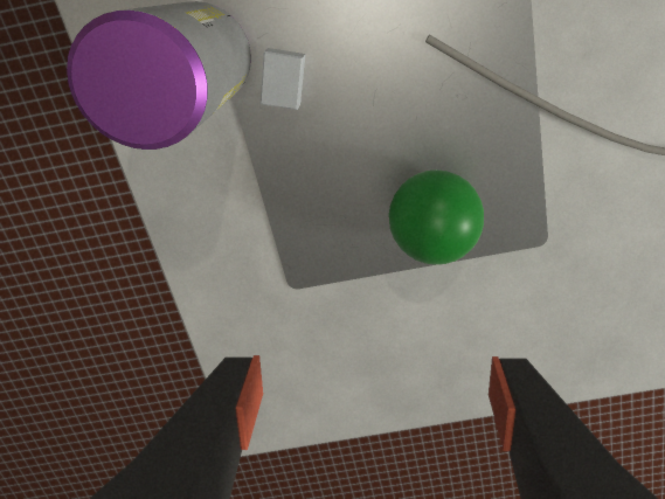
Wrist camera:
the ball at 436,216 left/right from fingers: Right: 3.9 centimeters.
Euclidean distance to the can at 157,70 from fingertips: 19.0 centimeters.
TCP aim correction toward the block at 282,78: Left: 6.2 centimeters / up: 3.6 centimeters.
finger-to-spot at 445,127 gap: 28.1 centimeters.
